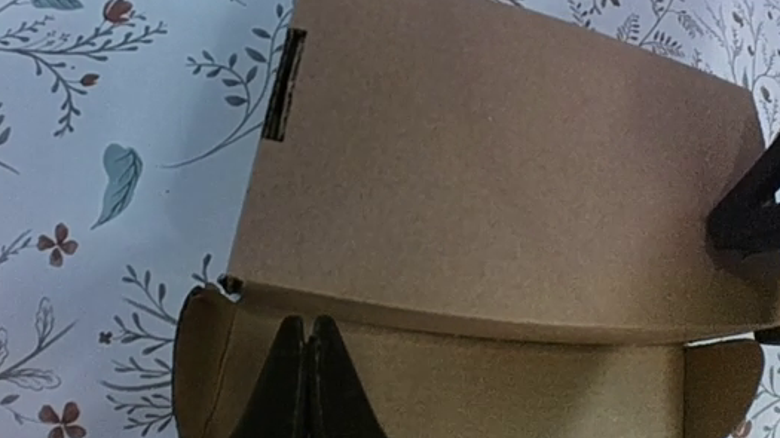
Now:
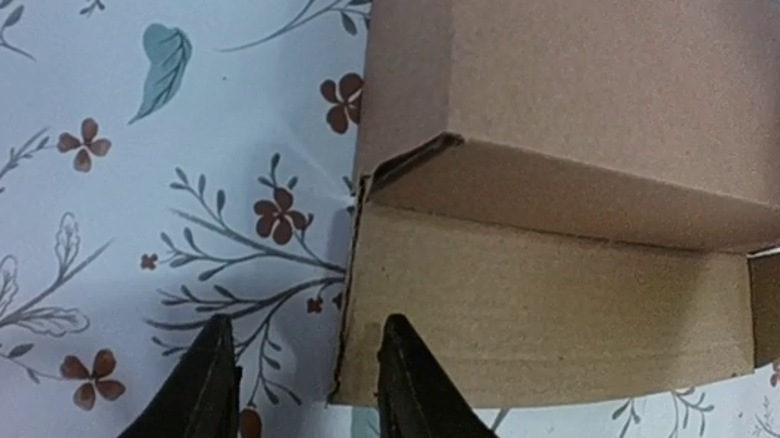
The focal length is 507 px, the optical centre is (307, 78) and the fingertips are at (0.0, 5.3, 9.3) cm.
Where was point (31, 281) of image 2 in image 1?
[18, 348]
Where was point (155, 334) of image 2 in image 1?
[108, 393]
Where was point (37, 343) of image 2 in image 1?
[22, 395]
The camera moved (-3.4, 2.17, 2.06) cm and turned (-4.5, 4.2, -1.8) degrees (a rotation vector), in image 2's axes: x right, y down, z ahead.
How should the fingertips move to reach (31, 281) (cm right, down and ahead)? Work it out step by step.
Same point in image 1: (18, 348)
Lens distortion: too large to triangulate
Estimated depth ≈ 9.6 cm
Right of the camera ≈ -6.2 cm
Down from the camera ≈ 4.6 cm
Offset = (right, down, depth) − fingertips = (-6.2, 4.6, 9.6) − (0.0, 5.3, 9.3) = (-6.2, -0.7, 0.3) cm
Between the fingers? no
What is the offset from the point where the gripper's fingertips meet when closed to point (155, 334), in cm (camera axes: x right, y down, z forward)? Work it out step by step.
Same point in image 1: (108, 393)
Lens distortion: too large to triangulate
Estimated depth ≈ 9.8 cm
Right of the camera ≈ -3.3 cm
Down from the camera ≈ 5.6 cm
Offset = (right, down, depth) − fingertips = (-3.3, 5.6, 9.8) − (0.0, 5.3, 9.3) = (-3.3, 0.3, 0.5) cm
Between the fingers? maybe
